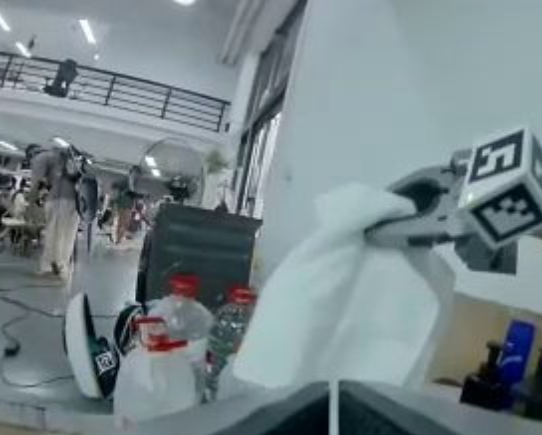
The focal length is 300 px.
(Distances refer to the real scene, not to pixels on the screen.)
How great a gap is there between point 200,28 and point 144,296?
6.482 metres

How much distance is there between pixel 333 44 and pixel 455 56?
1135 millimetres

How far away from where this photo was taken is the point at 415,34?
95.9 centimetres

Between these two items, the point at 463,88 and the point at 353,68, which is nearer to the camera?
the point at 463,88

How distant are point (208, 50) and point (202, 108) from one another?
1.297 m

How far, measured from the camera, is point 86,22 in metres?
5.204

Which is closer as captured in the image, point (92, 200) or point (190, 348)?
point (190, 348)

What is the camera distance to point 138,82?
610.7cm

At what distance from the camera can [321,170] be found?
60.80 inches

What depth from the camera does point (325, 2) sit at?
6.662 ft

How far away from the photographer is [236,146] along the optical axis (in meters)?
5.884

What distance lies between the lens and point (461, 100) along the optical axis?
71.9 cm

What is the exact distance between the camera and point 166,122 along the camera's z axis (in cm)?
618.3

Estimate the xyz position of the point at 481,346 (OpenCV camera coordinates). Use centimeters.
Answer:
(45.0, 28.5, 51.5)

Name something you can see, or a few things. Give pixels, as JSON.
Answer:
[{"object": "raised towel", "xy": [339, 288]}]

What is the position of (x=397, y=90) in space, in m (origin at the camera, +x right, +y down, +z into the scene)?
(0.466, -0.493, 1.024)

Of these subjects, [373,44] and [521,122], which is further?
[373,44]

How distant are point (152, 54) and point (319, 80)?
18.610 feet
